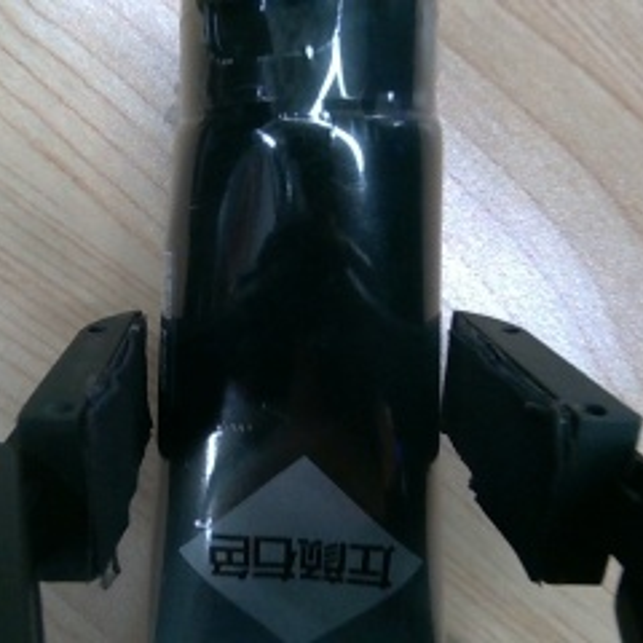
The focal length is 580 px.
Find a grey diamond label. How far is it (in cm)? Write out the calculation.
Position in the image: (298, 558)
Edge pixels: (239, 505), (360, 611)
Span in the image = √((360 - 239)² + (611 - 505)²) = 161 px
True span ≈ 2.2 cm
Depth = focal length × true span / span in the image = 580 × 2.2 / 161 = 7.9 cm
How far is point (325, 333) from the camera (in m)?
0.076
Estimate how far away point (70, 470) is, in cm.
6.7
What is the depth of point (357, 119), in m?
0.074
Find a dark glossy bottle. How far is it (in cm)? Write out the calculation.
Position in the image: (298, 357)
Edge pixels: (163, 319), (423, 323)
Span in the image = √((423 - 163)² + (323 - 319)²) = 260 px
True span ≈ 3.5 cm
Depth = focal length × true span / span in the image = 580 × 3.5 / 260 = 7.8 cm
